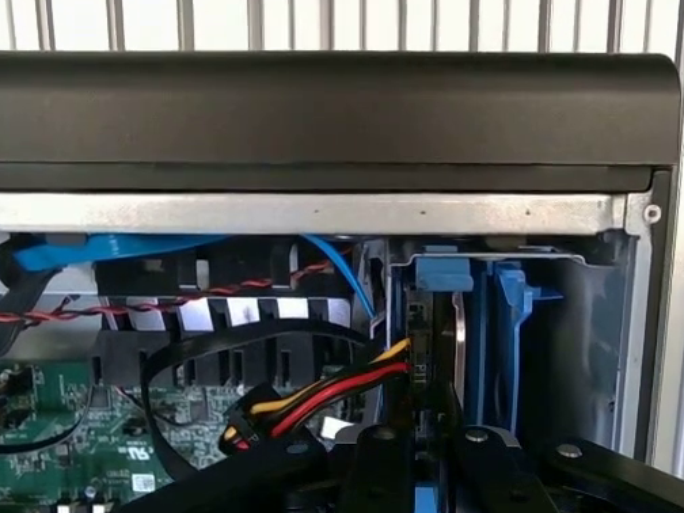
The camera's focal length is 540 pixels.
Find the distance between the disk at (436, 325) and pixel (430, 288).
Answer: 15 millimeters
From where the camera stands, is pixel (163, 34) or pixel (512, 253) closer?
(a) pixel (512, 253)
(b) pixel (163, 34)
Answer: (a) pixel (512, 253)
the depth at the disk at (436, 325)?
(a) 286 millimeters
(b) 166 millimeters
Answer: (b) 166 millimeters
What's the distance between pixel (163, 34) and pixel (73, 178)?
(a) 111 millimeters
(b) 198 millimeters
Answer: (b) 198 millimeters
Camera-to-pixel (73, 178) range?
(a) 147 millimeters
(b) 265 millimeters
Answer: (a) 147 millimeters
